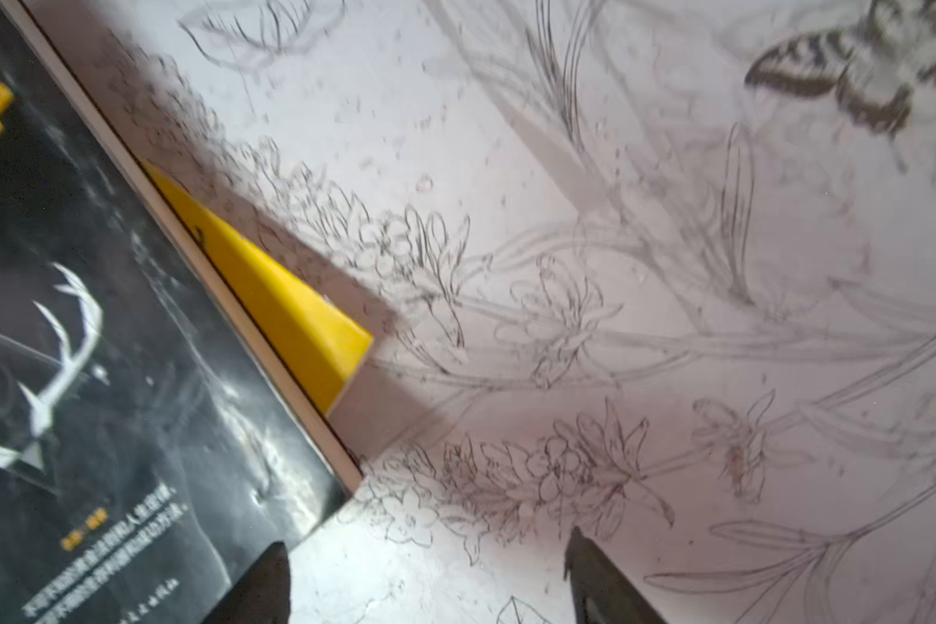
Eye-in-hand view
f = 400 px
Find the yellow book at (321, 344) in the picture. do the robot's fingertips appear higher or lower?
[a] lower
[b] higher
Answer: a
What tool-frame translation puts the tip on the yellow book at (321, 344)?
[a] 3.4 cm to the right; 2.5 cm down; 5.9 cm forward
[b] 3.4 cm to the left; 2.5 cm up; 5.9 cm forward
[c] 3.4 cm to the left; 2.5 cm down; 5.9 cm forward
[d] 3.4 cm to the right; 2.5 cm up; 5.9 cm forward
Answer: b
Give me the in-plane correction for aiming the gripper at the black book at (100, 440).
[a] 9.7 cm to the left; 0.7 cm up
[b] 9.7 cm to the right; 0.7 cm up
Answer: a
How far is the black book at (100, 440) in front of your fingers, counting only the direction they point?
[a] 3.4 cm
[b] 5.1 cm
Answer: a
